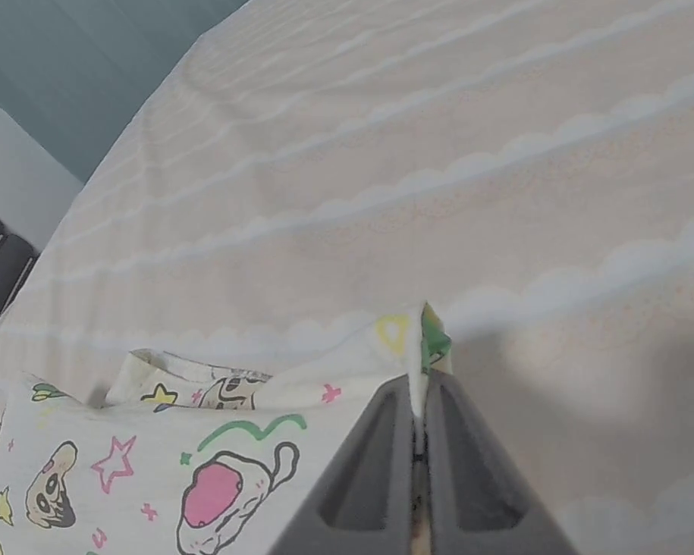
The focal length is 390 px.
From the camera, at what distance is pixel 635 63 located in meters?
0.144

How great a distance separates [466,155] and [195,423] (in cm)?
17.0

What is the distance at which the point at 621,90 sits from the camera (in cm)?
14.3

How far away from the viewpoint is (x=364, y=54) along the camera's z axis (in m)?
0.319

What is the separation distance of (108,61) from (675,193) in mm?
1908

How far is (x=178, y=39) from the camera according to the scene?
4.265ft

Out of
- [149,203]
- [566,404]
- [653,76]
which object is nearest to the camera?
[566,404]

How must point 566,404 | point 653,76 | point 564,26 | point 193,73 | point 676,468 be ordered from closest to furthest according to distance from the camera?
point 676,468 → point 566,404 → point 653,76 → point 564,26 → point 193,73

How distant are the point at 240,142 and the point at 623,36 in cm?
32.7

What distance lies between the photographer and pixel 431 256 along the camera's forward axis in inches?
6.60

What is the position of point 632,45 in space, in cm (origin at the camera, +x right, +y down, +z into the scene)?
(15.3, -11.7, 15.0)

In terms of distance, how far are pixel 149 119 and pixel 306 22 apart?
387mm

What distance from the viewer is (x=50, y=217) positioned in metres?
1.834

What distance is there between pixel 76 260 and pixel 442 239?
1.611ft

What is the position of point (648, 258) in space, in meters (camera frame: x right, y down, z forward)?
(0.101, -0.001, 0.110)

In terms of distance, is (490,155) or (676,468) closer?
(676,468)

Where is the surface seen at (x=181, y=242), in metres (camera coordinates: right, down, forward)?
(-0.134, -0.024, 0.312)

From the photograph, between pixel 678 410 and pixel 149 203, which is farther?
pixel 149 203

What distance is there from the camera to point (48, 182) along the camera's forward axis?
1816 mm

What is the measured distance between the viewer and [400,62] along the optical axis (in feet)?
0.903

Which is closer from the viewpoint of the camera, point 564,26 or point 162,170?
point 564,26

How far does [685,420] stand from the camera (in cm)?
8.6

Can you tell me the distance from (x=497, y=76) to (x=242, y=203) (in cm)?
19.9
